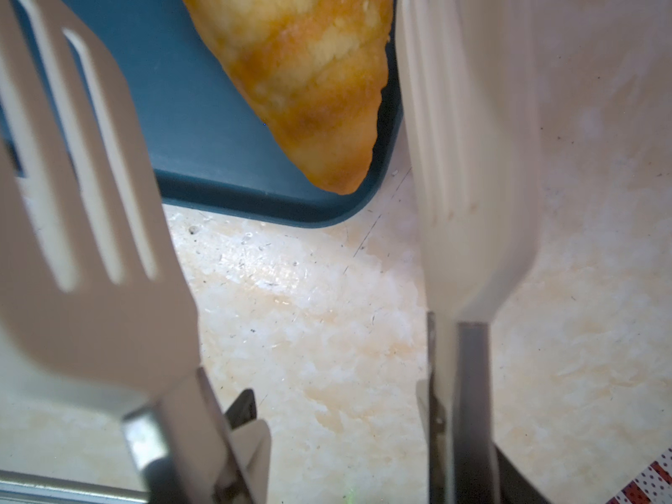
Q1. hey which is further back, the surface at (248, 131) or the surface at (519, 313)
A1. The surface at (519, 313)

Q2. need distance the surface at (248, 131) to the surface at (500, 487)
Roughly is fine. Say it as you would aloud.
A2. Fourteen centimetres

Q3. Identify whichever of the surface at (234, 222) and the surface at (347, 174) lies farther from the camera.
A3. The surface at (234, 222)

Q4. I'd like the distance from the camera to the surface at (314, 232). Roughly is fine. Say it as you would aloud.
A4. Fifteen centimetres

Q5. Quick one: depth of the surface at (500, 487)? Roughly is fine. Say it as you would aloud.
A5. Six centimetres

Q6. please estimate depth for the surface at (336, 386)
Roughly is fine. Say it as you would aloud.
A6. Nineteen centimetres

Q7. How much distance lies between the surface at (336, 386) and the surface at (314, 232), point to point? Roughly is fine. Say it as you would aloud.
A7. Eleven centimetres

